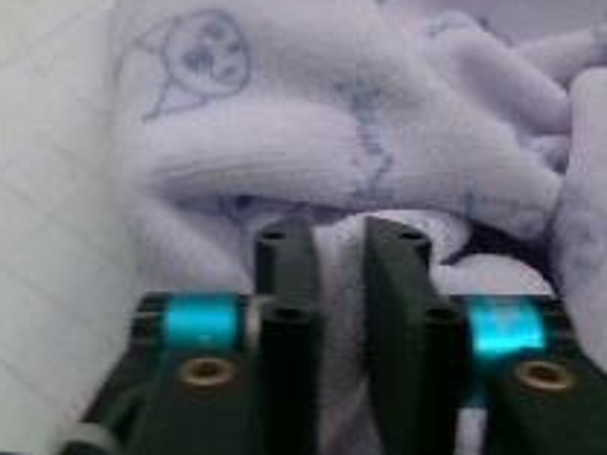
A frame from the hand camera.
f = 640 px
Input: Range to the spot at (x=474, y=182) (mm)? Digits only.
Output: 135
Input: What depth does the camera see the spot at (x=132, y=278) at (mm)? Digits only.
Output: 171
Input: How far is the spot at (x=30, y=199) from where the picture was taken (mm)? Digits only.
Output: 182
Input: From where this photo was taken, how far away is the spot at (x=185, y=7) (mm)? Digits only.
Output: 135
